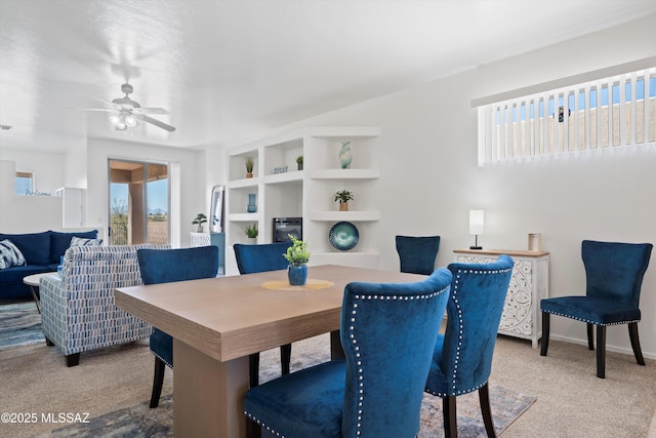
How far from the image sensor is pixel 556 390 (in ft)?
7.89

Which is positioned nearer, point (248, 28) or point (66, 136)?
point (248, 28)

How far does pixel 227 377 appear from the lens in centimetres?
136

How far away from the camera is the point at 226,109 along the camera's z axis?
5.53 meters

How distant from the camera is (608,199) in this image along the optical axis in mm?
3209

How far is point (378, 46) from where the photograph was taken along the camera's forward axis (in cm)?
352

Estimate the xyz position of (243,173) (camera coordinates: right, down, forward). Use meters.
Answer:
(-1.48, -0.79, 6.82)

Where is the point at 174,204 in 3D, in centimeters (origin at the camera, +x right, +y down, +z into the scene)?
(-336, -31, 855)

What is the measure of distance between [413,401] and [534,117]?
3.29 m

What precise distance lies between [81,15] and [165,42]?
0.63 metres

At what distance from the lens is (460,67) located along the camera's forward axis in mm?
4027

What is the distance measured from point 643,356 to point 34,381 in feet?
14.3

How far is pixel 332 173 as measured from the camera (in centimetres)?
506

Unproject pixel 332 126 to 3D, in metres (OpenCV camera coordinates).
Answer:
(0.06, -1.28, 5.43)

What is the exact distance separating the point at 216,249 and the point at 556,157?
304cm

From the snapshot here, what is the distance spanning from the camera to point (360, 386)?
1.09 meters

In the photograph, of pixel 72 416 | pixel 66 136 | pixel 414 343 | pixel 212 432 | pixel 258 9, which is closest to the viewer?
pixel 414 343

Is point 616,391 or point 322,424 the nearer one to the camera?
point 322,424

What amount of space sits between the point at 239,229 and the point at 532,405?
535cm

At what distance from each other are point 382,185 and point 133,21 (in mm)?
3137

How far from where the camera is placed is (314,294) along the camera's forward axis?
5.73 ft

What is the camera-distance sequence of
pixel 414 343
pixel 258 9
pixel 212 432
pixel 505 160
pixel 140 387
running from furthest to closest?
pixel 505 160 > pixel 258 9 > pixel 140 387 > pixel 212 432 > pixel 414 343

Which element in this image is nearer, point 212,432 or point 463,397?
point 212,432
